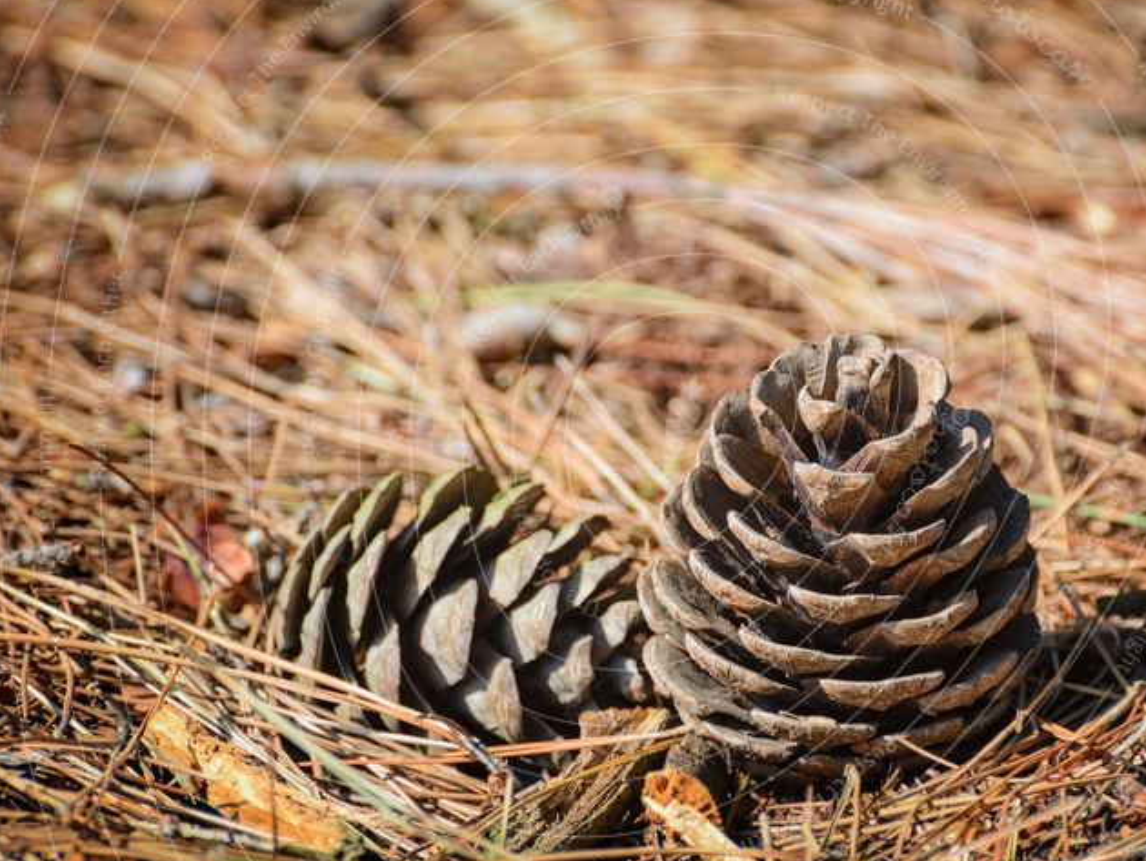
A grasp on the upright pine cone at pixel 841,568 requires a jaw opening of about 0.069 metres.
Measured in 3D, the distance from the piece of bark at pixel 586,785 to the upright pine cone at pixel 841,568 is 0.055 metres.
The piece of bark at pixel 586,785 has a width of 0.013 metres.
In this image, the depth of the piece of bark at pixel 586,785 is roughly 0.333 metres.
